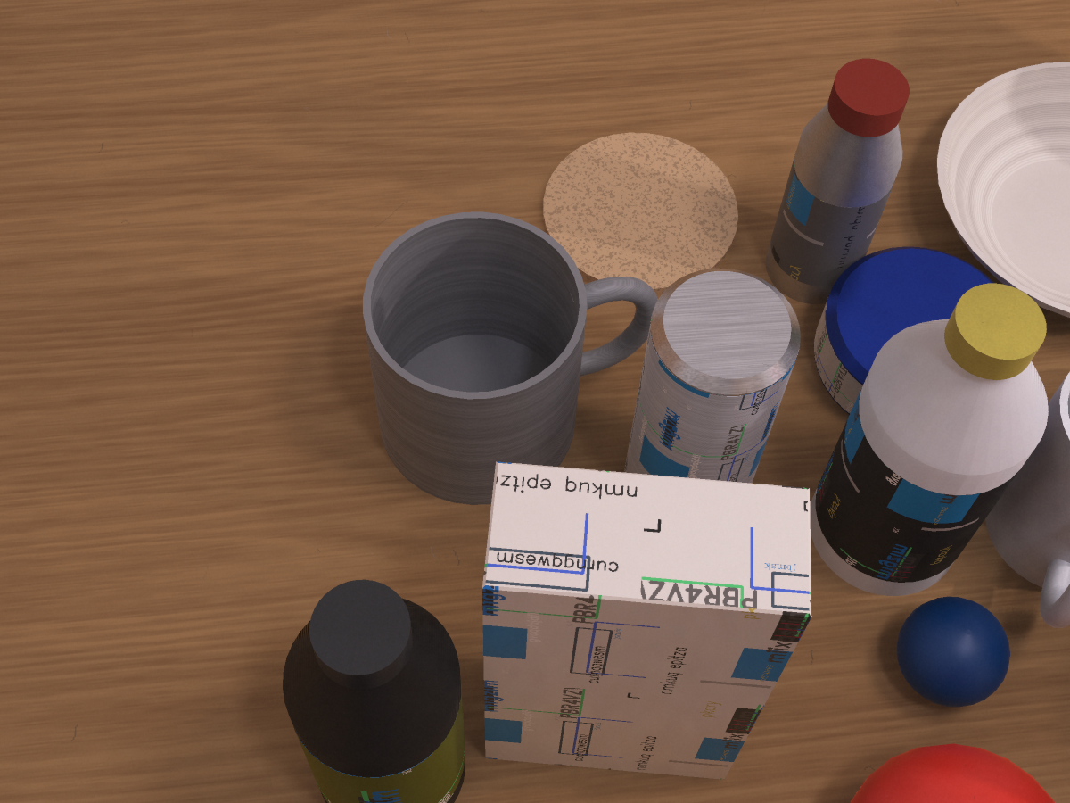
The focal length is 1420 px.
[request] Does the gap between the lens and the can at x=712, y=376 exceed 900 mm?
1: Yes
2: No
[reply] 2
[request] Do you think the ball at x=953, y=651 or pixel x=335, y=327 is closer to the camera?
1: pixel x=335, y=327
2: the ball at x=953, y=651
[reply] 2
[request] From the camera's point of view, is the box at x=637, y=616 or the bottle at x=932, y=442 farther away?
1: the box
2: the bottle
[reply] 2
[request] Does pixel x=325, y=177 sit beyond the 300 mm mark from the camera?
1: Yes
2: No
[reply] 1
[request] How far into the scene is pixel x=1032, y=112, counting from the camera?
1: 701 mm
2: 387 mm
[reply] 1
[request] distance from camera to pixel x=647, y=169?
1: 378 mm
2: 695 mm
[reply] 2
